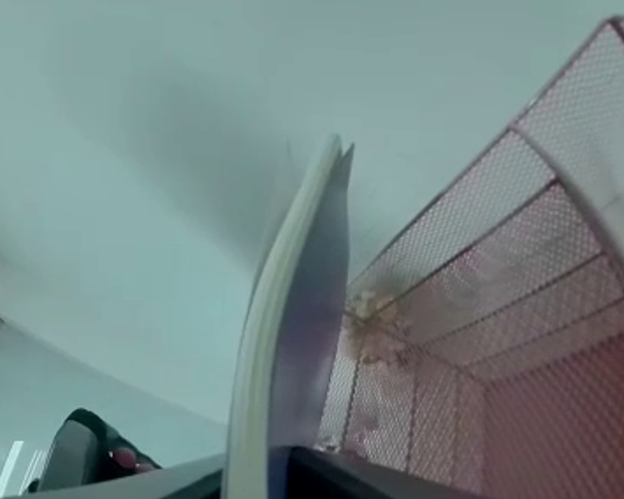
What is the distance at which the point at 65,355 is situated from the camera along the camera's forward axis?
0.873m

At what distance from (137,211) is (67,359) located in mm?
1075

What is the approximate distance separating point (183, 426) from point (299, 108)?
4.248 ft

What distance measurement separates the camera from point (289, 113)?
31.6 centimetres

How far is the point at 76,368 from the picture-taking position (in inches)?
34.14

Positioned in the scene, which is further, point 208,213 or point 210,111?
point 208,213

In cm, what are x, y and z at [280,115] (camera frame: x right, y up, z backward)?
(-3.4, 16.3, -32.0)

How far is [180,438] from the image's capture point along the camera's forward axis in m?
0.912

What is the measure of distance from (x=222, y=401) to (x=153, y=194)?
42.22 inches

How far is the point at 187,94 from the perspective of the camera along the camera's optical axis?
0.315 metres

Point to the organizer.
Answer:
[596, 406]

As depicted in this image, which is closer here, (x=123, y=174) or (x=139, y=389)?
(x=123, y=174)

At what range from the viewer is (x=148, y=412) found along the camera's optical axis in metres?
0.919

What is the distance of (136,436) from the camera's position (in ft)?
2.704

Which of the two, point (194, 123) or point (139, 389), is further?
point (139, 389)

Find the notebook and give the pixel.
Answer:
(287,371)

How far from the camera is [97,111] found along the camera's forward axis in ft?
1.103

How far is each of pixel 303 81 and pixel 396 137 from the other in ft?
0.387

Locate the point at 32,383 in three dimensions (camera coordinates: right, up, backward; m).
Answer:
(-1.282, -0.525, -0.717)
